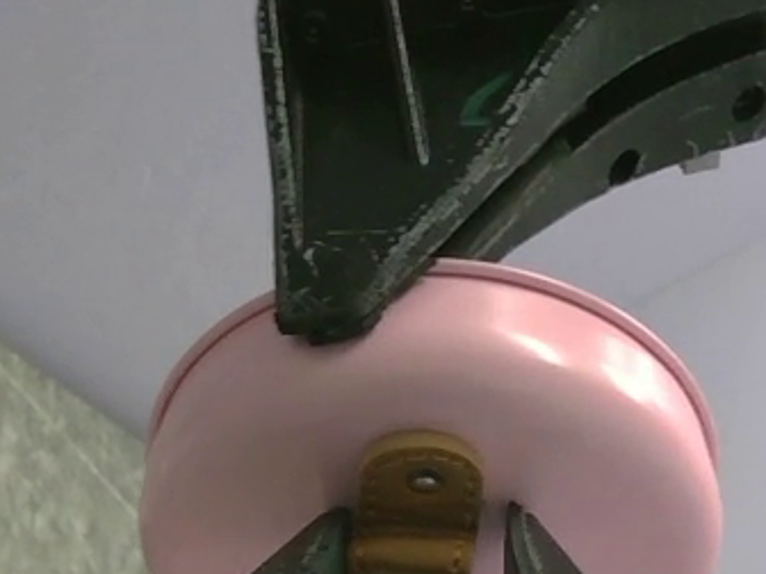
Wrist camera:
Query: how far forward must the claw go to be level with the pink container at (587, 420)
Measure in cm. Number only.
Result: 0.7
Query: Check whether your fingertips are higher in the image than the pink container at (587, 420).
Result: no
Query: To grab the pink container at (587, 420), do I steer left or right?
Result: right
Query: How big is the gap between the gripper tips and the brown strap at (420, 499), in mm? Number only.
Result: 11
